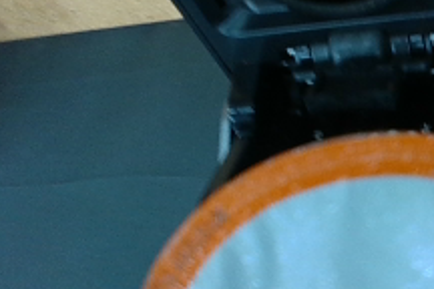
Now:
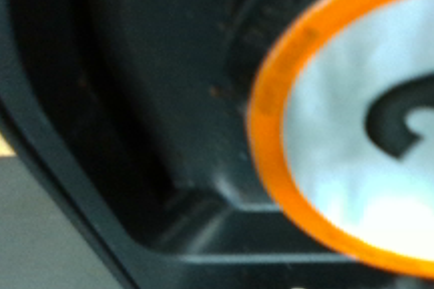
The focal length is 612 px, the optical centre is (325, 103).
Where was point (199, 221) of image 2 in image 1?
[239, 18]
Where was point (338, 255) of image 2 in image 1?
[300, 27]
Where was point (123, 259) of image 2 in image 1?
[209, 38]
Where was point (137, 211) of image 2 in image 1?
[212, 14]
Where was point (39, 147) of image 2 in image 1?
out of view
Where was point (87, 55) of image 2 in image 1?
out of view
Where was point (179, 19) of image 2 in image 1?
out of view
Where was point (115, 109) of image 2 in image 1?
out of view
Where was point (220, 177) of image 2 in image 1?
out of view
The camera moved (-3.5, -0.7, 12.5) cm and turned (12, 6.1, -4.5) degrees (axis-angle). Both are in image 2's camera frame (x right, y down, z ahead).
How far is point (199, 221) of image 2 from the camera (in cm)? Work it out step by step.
Match in image 1: (239, 18)
Lens distortion: small
Without the rotation = (239, 18) rotated by (-12, -6.1, 4.5) degrees = (174, 137)
Disparity in y = 137 − 221 = -84 px
Pixels from centre = 137 − 103 = 34 px
Depth = (focal length × move down − pixels from centre × move ahead) ÷ disparity = (612 × (-0.7) − 34 × 12.5) ÷ (-84) = (-428.4 − 425) ÷ (-84) = -853.4 ÷ (-84) = 10.2 cm
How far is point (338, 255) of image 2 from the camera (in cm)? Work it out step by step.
Match in image 1: (300, 27)
Lens distortion: small
Without the rotation = (300, 27) rotated by (-12, -6.1, 4.5) degrees = (235, 151)
Disparity in y = 151 − 255 = -104 px
Pixels from centre = 151 − 103 = 48 px
Depth = (focal length × move down − pixels from centre × move ahead) ÷ disparity = (612 × (-0.7) − 48 × 12.5) ÷ (-104) = (-428.4 − 600) ÷ (-104) = -1028.4 ÷ (-104) = 9.9 cm
